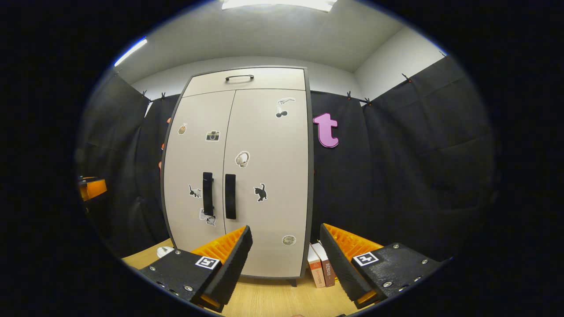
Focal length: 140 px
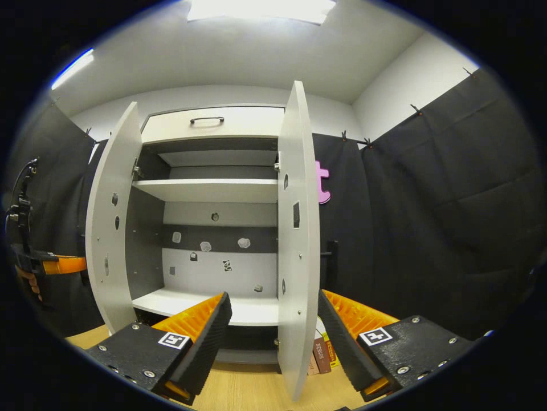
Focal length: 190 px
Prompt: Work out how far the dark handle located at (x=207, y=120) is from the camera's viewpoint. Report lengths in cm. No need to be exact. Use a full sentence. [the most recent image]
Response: The dark handle located at (x=207, y=120) appears at a camera distance of 30cm.

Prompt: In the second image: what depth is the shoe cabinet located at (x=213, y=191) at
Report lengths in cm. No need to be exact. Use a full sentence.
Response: The estimated depth of the shoe cabinet located at (x=213, y=191) from the camera is 34cm.

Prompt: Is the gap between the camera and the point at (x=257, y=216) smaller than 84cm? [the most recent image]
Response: Yes.

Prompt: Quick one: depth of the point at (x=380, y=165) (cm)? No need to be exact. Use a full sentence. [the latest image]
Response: Judging by eye, the point at (x=380, y=165) is 65cm from the camera.

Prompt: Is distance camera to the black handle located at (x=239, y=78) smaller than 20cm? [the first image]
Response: No.

